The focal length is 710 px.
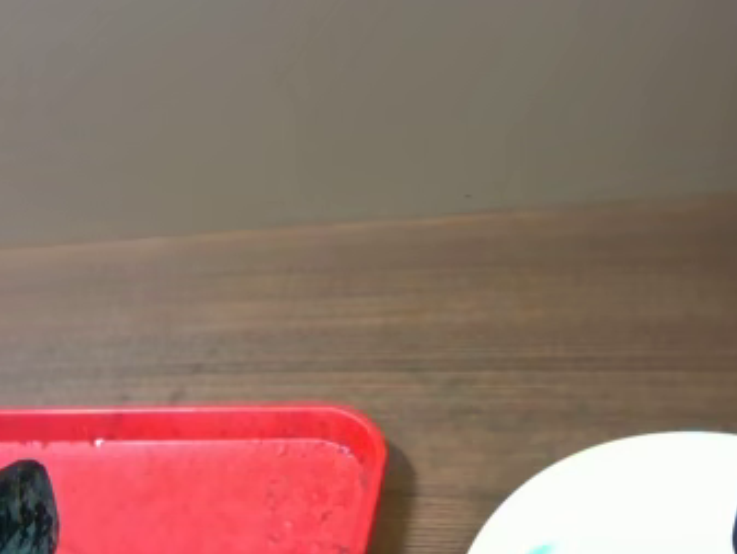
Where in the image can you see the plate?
[720, 535]

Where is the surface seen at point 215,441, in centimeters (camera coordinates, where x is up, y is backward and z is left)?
(-9.3, -41.5, 8.7)

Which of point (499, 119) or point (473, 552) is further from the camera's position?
point (499, 119)

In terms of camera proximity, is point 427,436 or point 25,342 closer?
point 427,436

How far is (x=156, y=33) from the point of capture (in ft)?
1.962

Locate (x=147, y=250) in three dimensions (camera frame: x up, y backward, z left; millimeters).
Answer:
(26, -689, 211)

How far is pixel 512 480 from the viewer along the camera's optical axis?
35.1cm

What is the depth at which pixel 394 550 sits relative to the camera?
12.89 inches

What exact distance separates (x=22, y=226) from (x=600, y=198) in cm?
56.6

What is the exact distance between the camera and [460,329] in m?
0.478

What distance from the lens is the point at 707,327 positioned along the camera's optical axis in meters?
0.429

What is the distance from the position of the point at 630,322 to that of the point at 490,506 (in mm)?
173

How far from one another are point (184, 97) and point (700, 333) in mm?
457

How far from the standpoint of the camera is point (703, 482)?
302mm

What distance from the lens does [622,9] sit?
1.698ft

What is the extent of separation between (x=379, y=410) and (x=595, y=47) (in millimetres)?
329

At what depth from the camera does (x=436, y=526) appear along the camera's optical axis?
0.336m

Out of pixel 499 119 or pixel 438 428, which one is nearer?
pixel 438 428
